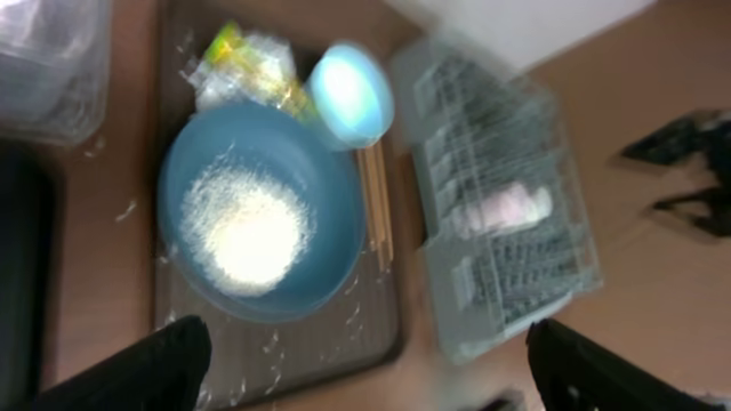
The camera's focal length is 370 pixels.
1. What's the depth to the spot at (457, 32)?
869 mm
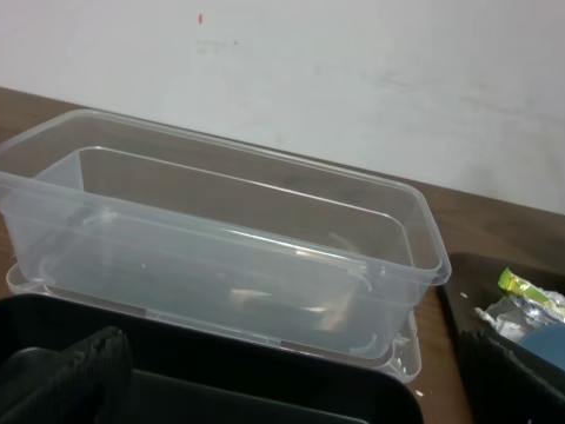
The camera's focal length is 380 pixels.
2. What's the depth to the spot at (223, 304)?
282 mm
